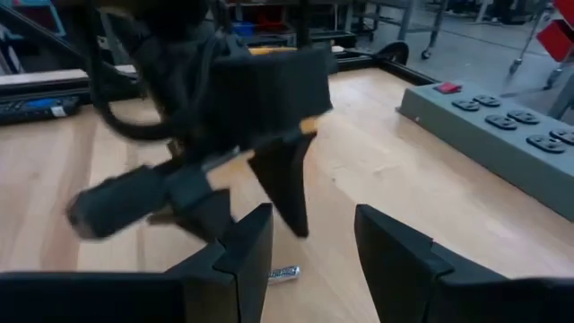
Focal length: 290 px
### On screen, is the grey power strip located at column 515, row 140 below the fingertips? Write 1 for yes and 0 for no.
0

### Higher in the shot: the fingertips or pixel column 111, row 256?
the fingertips

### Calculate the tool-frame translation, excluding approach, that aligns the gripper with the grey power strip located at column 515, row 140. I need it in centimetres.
23.7 centimetres to the right, then 3.1 centimetres down

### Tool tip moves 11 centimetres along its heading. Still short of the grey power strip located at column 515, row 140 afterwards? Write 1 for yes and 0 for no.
1

